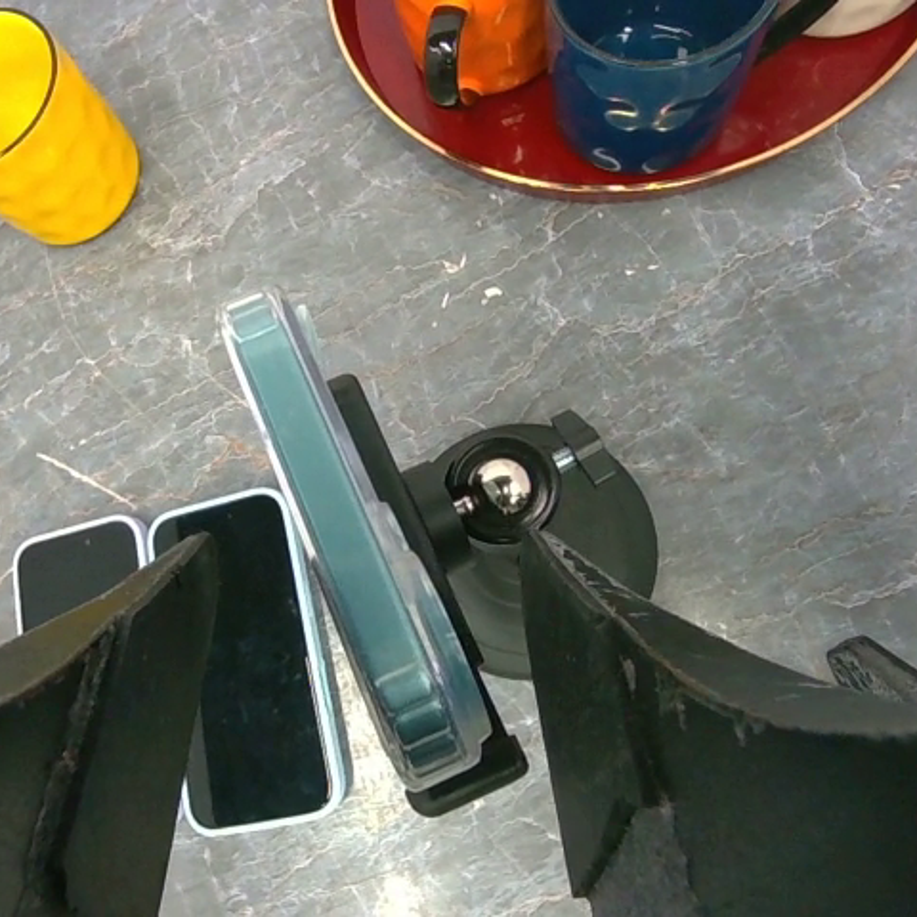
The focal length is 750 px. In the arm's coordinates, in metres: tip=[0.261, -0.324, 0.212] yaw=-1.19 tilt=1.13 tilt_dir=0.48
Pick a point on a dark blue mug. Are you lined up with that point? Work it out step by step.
Dark blue mug: at (646, 71)
Going straight down, the gripper lands at: (367, 554)
Error right in the picture ≈ 0.085 m
Error up in the picture ≈ 0.190 m
Picture right, in the arm's axes = (cos(yaw), sin(yaw)) = (cos(-1.19), sin(-1.19)) = (0.372, -0.928)
Picture up, in the arm's axes = (-sin(yaw), cos(yaw)) = (0.928, 0.372)
Move = error right × picture right + error up × picture up = 0.085 × (0.372, -0.928) + 0.190 × (0.928, 0.372) = (0.208, -0.008) m
Goal = tip + move = (0.261, -0.324) + (0.208, -0.008) = (0.469, -0.332) m
Distance to move = √(0.208² + (-0.008)²) = 0.208 m
Lined up (within 0.02 m)? 0.208 ≥ 0.02, so no
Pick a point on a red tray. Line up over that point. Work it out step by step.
Red tray: at (503, 138)
Going straight down, the gripper lands at: (367, 554)
Error right in the picture ≈ 0.030 m
Error up in the picture ≈ 0.228 m
Picture right, in the arm's axes = (cos(yaw), sin(yaw)) = (cos(-1.19), sin(-1.19)) = (0.372, -0.928)
Picture up, in the arm's axes = (-sin(yaw), cos(yaw)) = (0.928, 0.372)
Move = error right × picture right + error up × picture up = 0.030 × (0.372, -0.928) + 0.228 × (0.928, 0.372) = (0.223, 0.057) m
Goal = tip + move = (0.261, -0.324) + (0.223, 0.057) = (0.484, -0.267) m
Distance to move = √(0.223² + 0.057²) = 0.230 m
Lined up to begin with (within 0.02 m)? 0.230 ≥ 0.02, so no
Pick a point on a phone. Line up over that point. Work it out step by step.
Phone: at (264, 768)
Going straight down, the gripper lands at: (367, 554)
Error right in the picture ≈ -0.089 m
Error up in the picture ≈ -0.071 m
Picture right, in the arm's axes = (cos(yaw), sin(yaw)) = (cos(-1.19), sin(-1.19)) = (0.372, -0.928)
Picture up, in the arm's axes = (-sin(yaw), cos(yaw)) = (0.928, 0.372)
Move = error right × picture right + error up × picture up = -0.089 × (0.372, -0.928) + (-0.071) × (0.928, 0.372) = (-0.099, 0.056) m
Goal = tip + move = (0.261, -0.324) + (-0.099, 0.056) = (0.162, -0.268) m
Distance to move = √((-0.099)² + 0.056²) = 0.114 m
Lined up to begin with (within 0.02 m)? 0.114 ≥ 0.02, so no
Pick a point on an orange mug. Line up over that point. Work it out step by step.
Orange mug: at (476, 48)
Going straight down, the gripper lands at: (367, 554)
Error right in the picture ≈ 0.021 m
Error up in the picture ≈ 0.246 m
Picture right, in the arm's axes = (cos(yaw), sin(yaw)) = (cos(-1.19), sin(-1.19)) = (0.372, -0.928)
Picture up, in the arm's axes = (-sin(yaw), cos(yaw)) = (0.928, 0.372)
Move = error right × picture right + error up × picture up = 0.021 × (0.372, -0.928) + 0.246 × (0.928, 0.372) = (0.236, 0.072) m
Goal = tip + move = (0.261, -0.324) + (0.236, 0.072) = (0.497, -0.252) m
Distance to move = √(0.236² + 0.072²) = 0.247 m
Lined up to begin with (within 0.02 m)? 0.247 ≥ 0.02, so no
